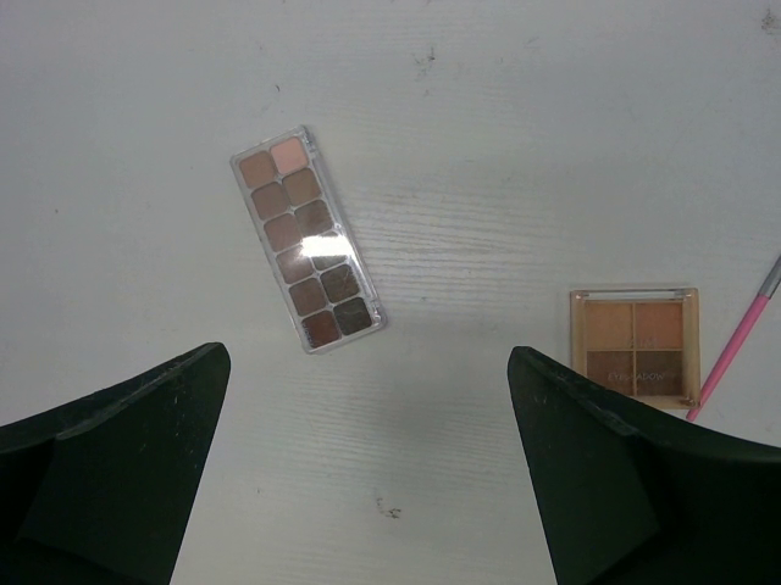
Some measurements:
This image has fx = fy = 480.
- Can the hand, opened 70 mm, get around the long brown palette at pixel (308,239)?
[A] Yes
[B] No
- A
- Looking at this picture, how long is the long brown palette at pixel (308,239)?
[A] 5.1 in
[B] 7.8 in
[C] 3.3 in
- A
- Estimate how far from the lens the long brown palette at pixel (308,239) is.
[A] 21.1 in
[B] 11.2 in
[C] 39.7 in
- B
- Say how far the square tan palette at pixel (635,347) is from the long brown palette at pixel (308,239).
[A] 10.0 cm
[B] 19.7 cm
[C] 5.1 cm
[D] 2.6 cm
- B
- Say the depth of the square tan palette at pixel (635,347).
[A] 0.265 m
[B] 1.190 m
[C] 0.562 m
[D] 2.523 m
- A
